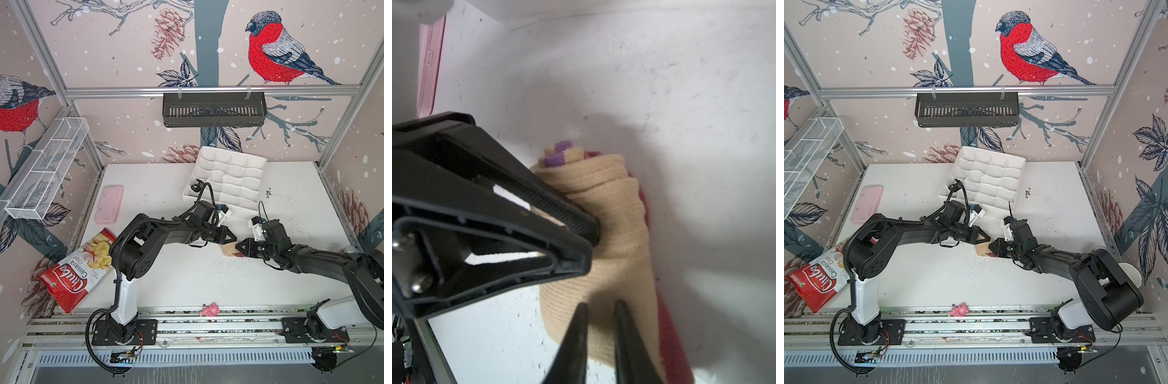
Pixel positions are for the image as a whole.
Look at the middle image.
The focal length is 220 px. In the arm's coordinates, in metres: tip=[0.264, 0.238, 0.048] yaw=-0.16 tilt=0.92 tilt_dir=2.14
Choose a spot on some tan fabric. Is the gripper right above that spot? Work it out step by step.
Tan fabric: pixel (611, 206)
Going straight down, the gripper lands at: (599, 312)
Gap right in the picture ≈ 0.008 m
Gap up in the picture ≈ 0.043 m
Picture right, in the arm's axes = (cos(yaw), sin(yaw)) = (cos(-0.16), sin(-0.16)) = (0.987, -0.159)
Picture up, in the arm's axes = (-sin(yaw), cos(yaw)) = (0.159, 0.987)
Move = gap right × picture right + gap up × picture up = 0.008 × (0.987, -0.159) + 0.043 × (0.159, 0.987) = (0.015, 0.041) m
Target = tip + move = (0.264, 0.238) + (0.015, 0.041) = (0.279, 0.279) m
Distance to move = √(0.015² + 0.041²) = 0.044 m
Lined up (within 0.02 m)? 0.044 ≥ 0.02, so no
